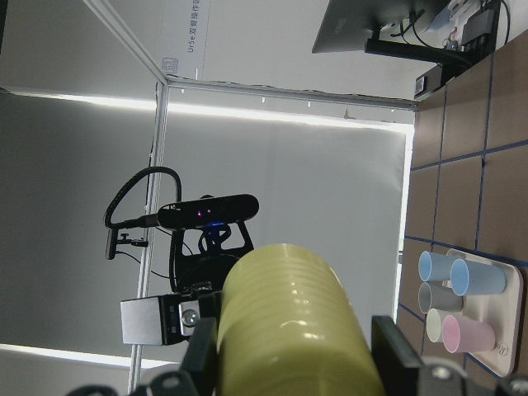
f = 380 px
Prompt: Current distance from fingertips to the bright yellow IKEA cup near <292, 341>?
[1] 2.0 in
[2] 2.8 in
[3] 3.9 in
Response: 1

